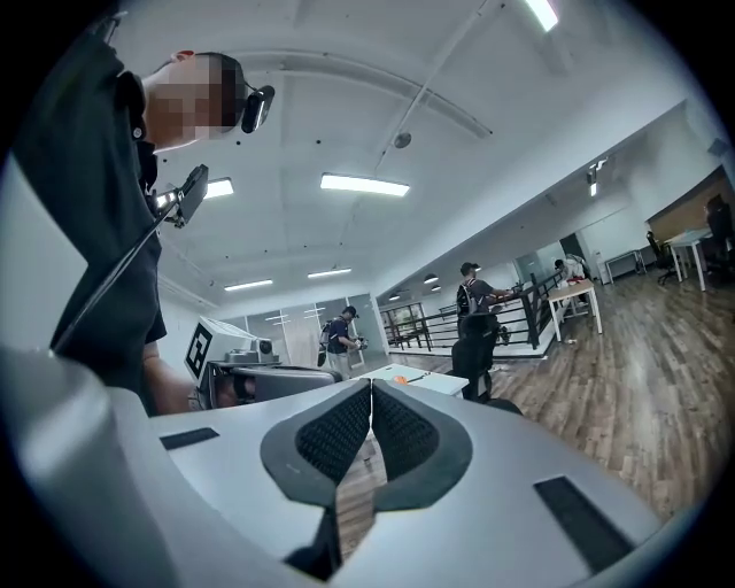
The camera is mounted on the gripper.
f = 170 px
Question: Please tell me the depth of the spot at (464, 318) as seen from the camera. Round it.
Answer: about 1.0 m

Question: Please tell me the depth of the spot at (339, 213) as seen from the camera. Round it.
Answer: about 3.4 m

Question: Please tell me the depth of the spot at (275, 310) as seen from the camera. Round it.
Answer: about 4.7 m

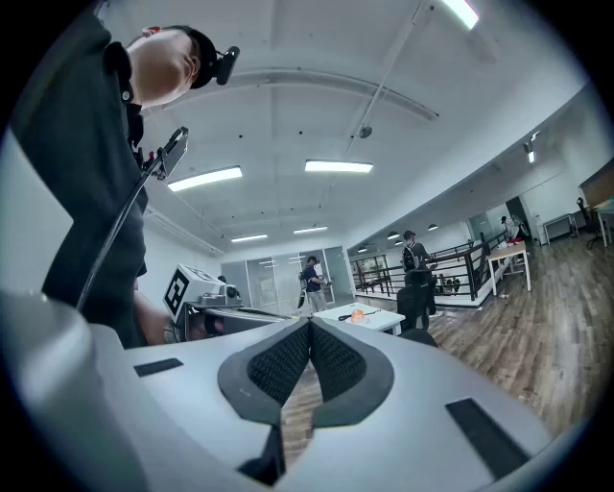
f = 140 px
Question: Please tell me the depth of the spot at (213, 178) as seen from the camera. Round it.
Answer: about 1.8 m

Question: Please tell me the depth of the spot at (389, 322) as seen from the camera. Round it.
Answer: about 0.9 m

Question: Please tell me the depth of the spot at (226, 268) as seen from the camera. Round it.
Answer: about 5.2 m

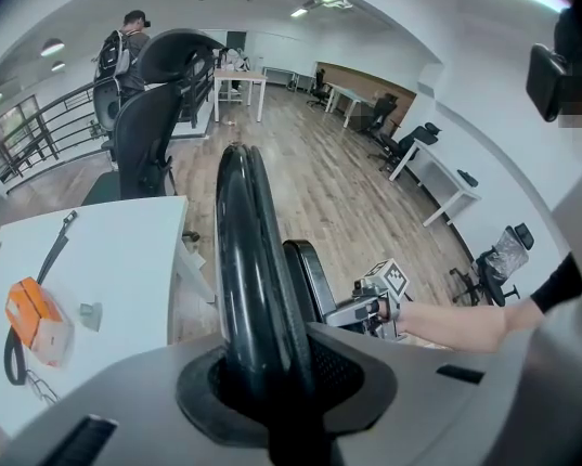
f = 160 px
Question: Please tell me the depth of the spot at (348, 269) as seen from the camera. Round it.
Answer: about 1.2 m

Question: Please tell me the depth of the spot at (388, 130) as seen from the camera. Round it.
Answer: about 3.1 m

Question: Please tell me the depth of the spot at (297, 205) as seen from the camera. Round it.
Answer: about 1.5 m

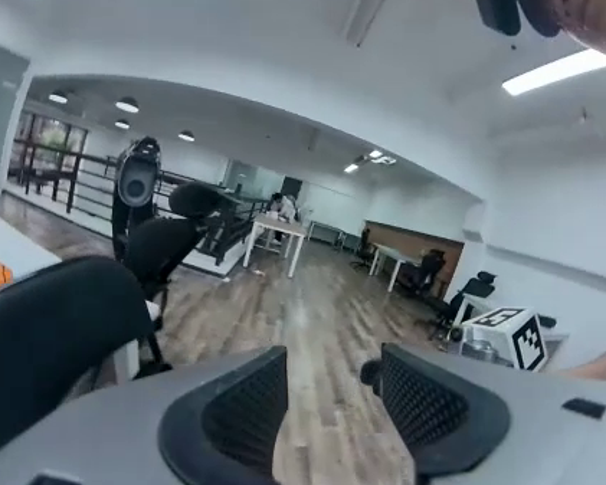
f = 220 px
Question: Please tell me the depth of the spot at (403, 328) as seen from the camera. Round it.
Answer: about 2.5 m

Question: Please tell me the depth of the spot at (478, 249) as seen from the camera. Round it.
Answer: about 2.8 m

Question: Please tell me the depth of the spot at (347, 269) as seen from the camera. Round it.
Answer: about 5.1 m

